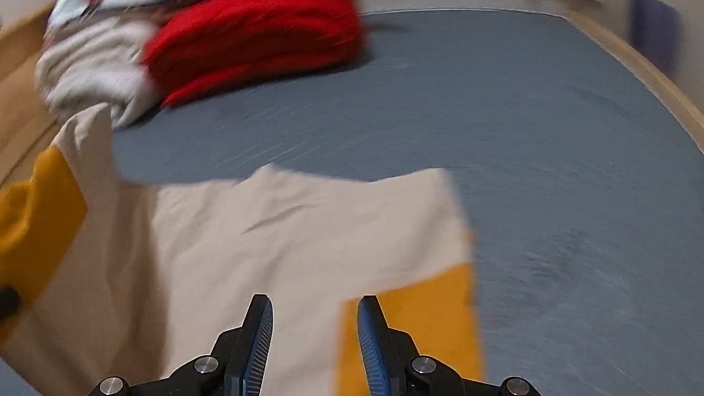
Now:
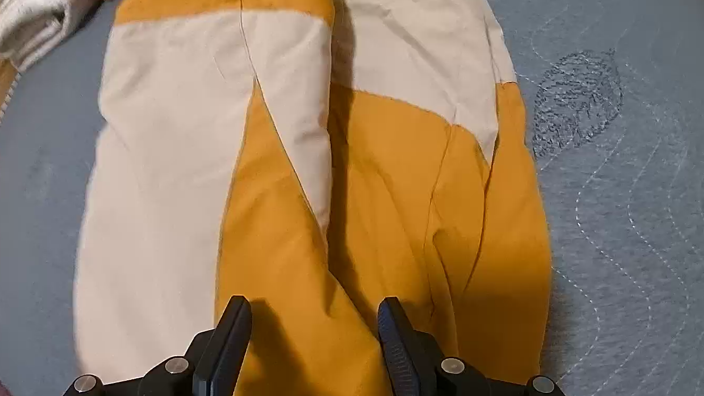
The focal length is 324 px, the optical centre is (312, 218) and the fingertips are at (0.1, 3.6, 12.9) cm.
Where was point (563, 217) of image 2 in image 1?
[510, 366]
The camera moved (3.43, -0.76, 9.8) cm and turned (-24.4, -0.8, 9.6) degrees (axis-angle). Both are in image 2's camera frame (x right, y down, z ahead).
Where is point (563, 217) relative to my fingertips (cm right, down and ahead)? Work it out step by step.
Same point in image 1: (510, 366)
Lens distortion: large, but it has little effect on this depth
Without the rotation = (510, 366) rotated by (24.4, 0.8, -9.6) degrees = (511, 188)
Parallax in x = 511 - 563 = -52 px
Pixels from centre = 511 - 312 = 199 px
Depth = (focal length × move right - pixels from centre × move ahead) / parallax = (324 × 3.43 - 199 × 9.8) / (-52) = (1111.32 - 1950.2) / (-52) = -838.88 / (-52) = 16.1 cm
Right of the camera ≈ 16.1 cm
Down from the camera ≈ -0.1 cm
Offset = (right, down, depth) - fingertips = (16.1, -0.1, 16.1) - (0.1, 3.6, 12.9) = (16.0, -3.7, 3.2) cm
Between the fingers? no
